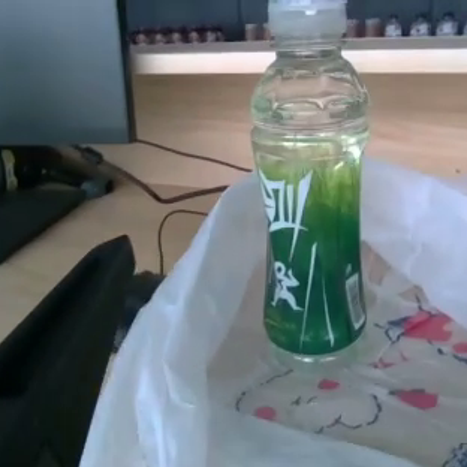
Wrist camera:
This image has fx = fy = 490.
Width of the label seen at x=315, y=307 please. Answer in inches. Around 2.2 in across.
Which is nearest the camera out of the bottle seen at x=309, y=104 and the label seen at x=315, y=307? Looks like the bottle.
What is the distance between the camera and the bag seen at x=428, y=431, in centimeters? It's 28.0 cm away.
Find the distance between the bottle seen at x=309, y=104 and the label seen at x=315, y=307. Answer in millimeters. I get 121 mm.
